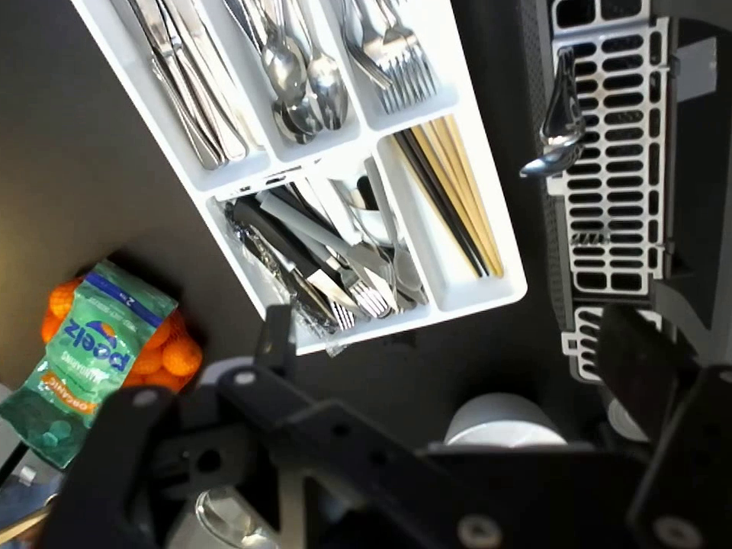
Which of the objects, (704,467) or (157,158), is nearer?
(704,467)

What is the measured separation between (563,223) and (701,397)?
36.4 centimetres

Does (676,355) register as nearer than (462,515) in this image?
No

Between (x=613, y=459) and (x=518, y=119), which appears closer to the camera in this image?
(x=613, y=459)

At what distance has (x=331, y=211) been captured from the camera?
22.83 inches

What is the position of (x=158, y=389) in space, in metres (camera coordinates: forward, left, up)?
(0.111, 0.042, -0.023)

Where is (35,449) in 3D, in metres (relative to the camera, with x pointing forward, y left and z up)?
(0.600, 0.363, -0.192)

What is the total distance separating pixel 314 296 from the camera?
0.63 m

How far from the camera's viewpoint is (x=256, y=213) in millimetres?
566

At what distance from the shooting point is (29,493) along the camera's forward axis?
127.5cm

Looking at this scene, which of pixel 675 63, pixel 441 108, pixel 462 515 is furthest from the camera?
pixel 441 108

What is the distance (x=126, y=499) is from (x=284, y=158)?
0.47 meters

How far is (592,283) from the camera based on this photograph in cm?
48.4

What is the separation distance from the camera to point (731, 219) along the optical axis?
0.33 metres

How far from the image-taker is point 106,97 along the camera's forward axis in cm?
54.6

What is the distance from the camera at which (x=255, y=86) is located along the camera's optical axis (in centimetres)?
51.1

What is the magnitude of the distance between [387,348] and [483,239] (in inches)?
7.73

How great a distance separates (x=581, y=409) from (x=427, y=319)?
11.16 inches

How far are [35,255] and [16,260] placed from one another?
30 mm

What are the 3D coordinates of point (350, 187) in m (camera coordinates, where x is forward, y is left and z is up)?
(0.575, 0.017, 0.089)

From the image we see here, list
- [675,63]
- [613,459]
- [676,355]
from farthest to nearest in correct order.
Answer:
[675,63], [676,355], [613,459]

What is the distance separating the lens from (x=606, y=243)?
1.458 feet
